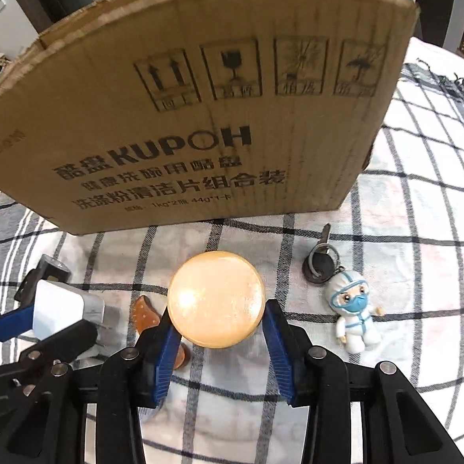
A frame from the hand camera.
Does the tan round lid come in wider than 0.08 meters? (Y/N)
N
Getting the white figure keychain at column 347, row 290 to the tan round lid means moving it which way on screen, right or left?
Left
The box at column 188, row 97 stays where it is. Does the white figure keychain need to be moved left or right to reach it?
Left
does moving the box at column 188, row 97 to the white figure keychain mean bringing it closer to the camera or farther from the camera?
Farther
To reach the tan round lid, which vertical direction in the picture must the box at column 188, row 97 travel?
Down
To get the box at column 188, row 97 onto the white figure keychain, is the required image direction down or up?
Down
